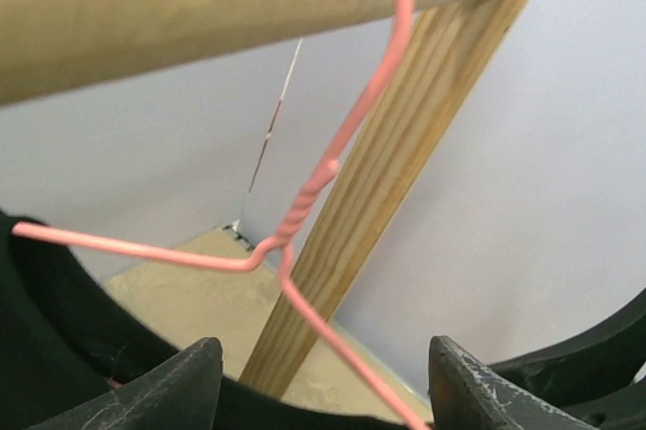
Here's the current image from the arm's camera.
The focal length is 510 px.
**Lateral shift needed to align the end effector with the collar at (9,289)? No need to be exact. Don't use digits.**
Thirteen centimetres to the left.

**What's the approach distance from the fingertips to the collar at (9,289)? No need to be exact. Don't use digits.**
Four centimetres.

